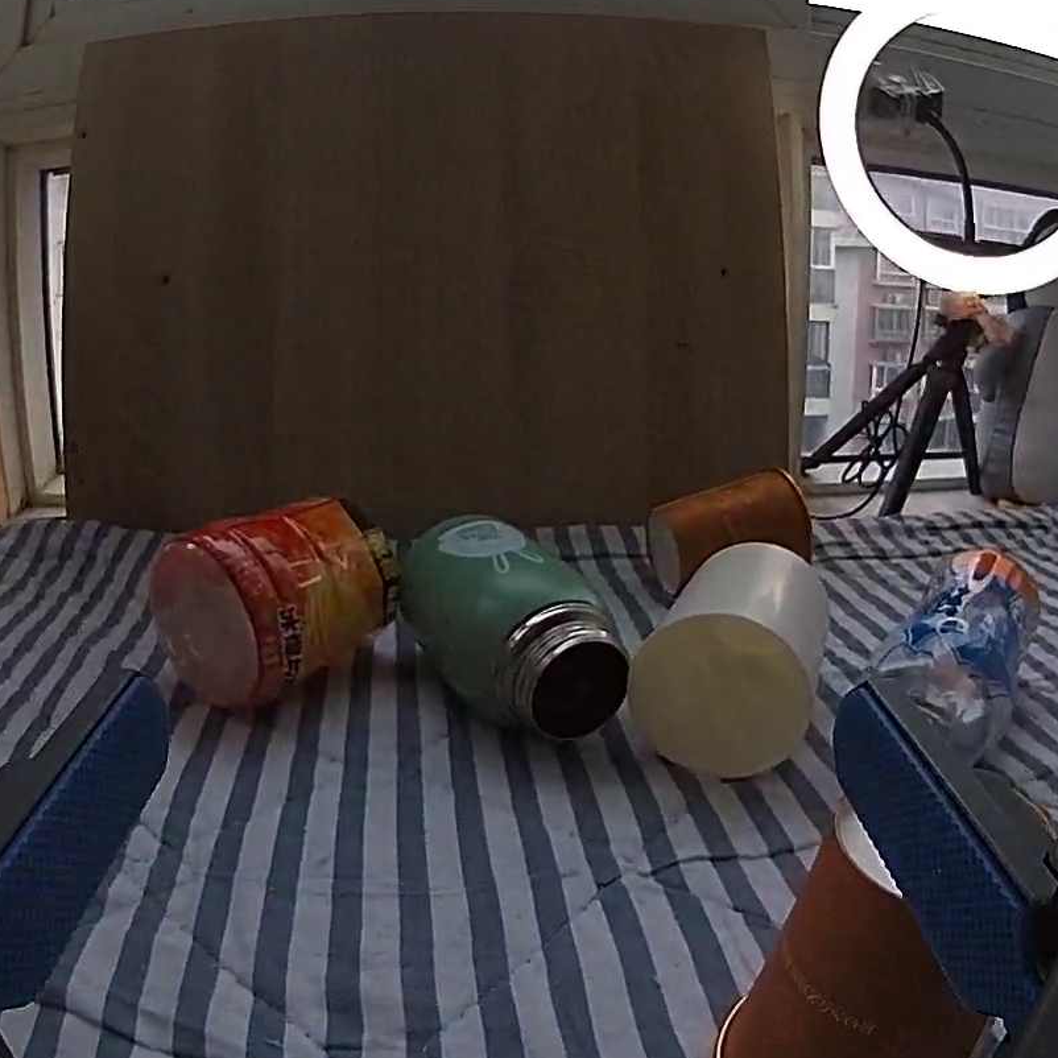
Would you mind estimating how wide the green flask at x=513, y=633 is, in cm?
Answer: 7.5 centimetres
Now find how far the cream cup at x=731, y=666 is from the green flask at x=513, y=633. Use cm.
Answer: 8.6 centimetres
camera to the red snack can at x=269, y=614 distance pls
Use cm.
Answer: 32.3 centimetres
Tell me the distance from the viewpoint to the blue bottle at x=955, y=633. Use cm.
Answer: 27.5 centimetres
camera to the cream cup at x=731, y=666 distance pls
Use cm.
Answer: 28.8 centimetres
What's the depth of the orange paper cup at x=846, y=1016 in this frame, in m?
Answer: 0.125 metres
